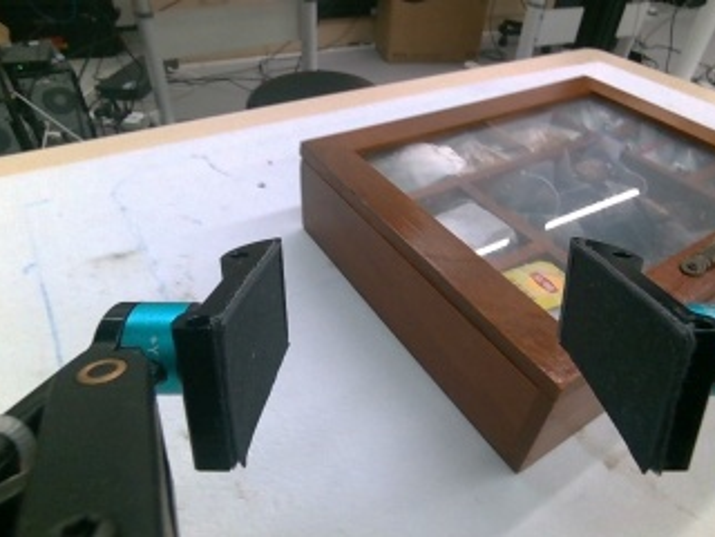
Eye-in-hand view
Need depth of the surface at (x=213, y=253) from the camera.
29.5 centimeters

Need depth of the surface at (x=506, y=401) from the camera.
18.5 centimeters

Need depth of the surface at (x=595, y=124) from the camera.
33.9 centimeters

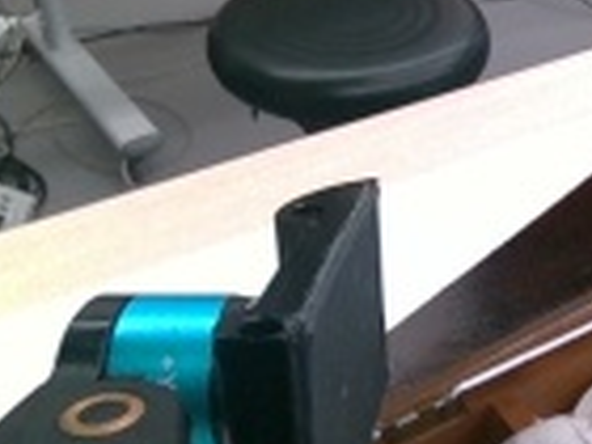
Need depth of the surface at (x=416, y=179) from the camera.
42.5 centimeters

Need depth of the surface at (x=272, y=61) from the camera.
98.5 centimeters

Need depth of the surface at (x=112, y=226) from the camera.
43.2 centimeters

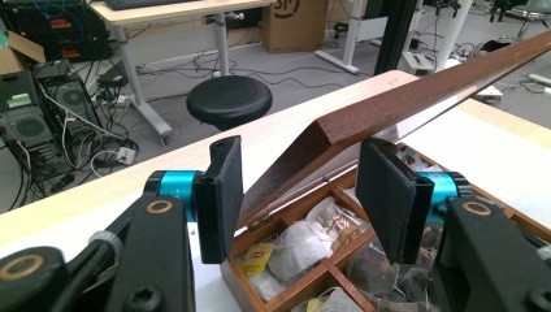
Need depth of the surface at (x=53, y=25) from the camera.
209.2 centimeters

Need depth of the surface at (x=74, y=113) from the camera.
136.4 centimeters

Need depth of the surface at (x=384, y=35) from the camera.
135.8 centimeters

